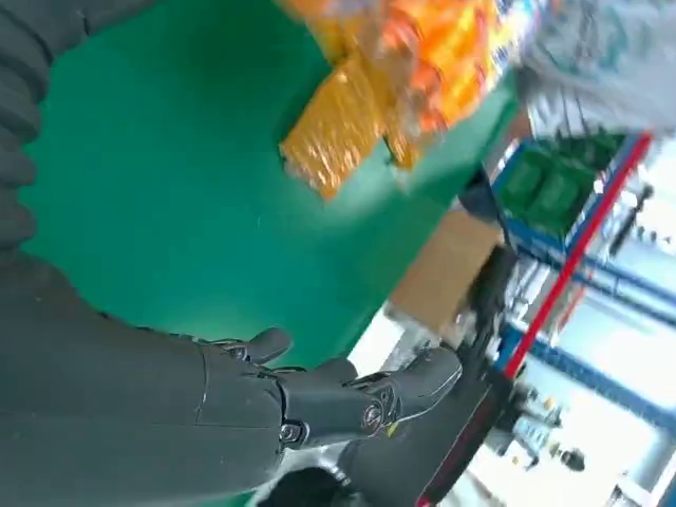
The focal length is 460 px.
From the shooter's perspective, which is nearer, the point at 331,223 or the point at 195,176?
the point at 195,176

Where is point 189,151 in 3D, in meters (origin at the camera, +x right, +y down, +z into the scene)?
(-0.116, -0.080, 0.361)

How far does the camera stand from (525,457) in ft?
11.461

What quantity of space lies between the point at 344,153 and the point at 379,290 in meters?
0.334

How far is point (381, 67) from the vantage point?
471 millimetres

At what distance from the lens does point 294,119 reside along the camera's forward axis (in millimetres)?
442

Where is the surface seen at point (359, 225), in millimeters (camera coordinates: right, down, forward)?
(30, -39, 633)

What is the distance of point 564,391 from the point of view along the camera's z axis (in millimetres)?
3684

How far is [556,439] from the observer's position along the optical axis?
11.340 feet

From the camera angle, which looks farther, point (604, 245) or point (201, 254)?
point (604, 245)

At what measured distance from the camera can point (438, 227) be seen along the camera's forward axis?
32.65 inches

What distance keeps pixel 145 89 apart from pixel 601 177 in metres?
2.577

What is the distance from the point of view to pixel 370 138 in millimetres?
533

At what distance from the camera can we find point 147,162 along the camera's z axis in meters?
0.336

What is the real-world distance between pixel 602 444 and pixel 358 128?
13.045ft

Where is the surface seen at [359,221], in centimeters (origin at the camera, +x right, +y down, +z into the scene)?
(3.0, -4.4, 62.9)

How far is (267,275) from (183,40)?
0.268m

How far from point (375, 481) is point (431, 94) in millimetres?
802

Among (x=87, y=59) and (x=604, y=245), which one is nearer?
(x=87, y=59)

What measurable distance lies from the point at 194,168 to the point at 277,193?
0.111m

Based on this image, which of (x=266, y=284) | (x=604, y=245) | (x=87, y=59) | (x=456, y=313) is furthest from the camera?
(x=604, y=245)

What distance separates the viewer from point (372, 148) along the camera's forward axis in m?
0.544

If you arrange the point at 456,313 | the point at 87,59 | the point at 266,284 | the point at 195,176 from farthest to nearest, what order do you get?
the point at 456,313, the point at 266,284, the point at 195,176, the point at 87,59
